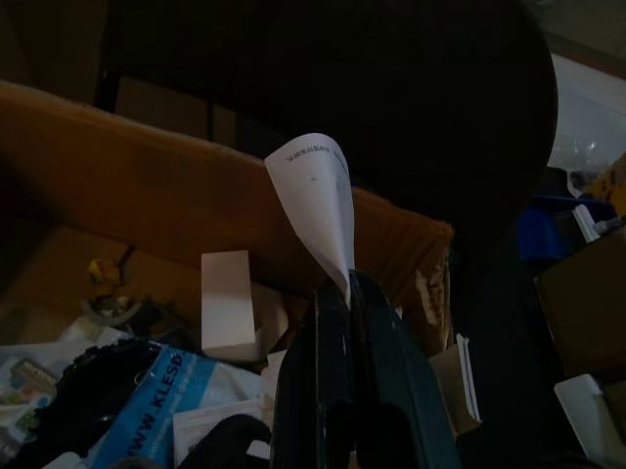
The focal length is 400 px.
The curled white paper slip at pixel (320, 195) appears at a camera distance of 9.8 cm.
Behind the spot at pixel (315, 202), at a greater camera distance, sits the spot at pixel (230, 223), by 24.7 cm.
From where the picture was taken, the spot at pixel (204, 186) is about 31.5 cm away.
